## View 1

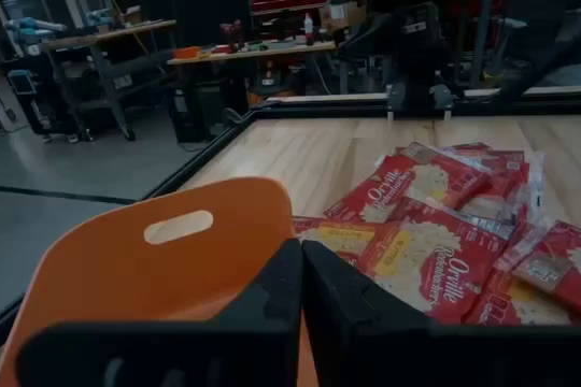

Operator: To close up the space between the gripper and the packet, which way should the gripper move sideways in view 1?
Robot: Right
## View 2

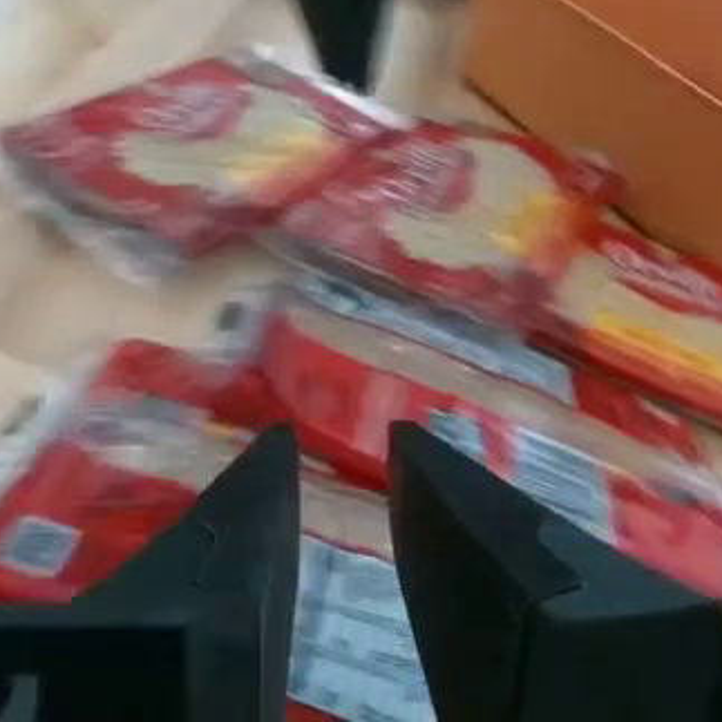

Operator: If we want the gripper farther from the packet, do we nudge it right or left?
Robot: Right
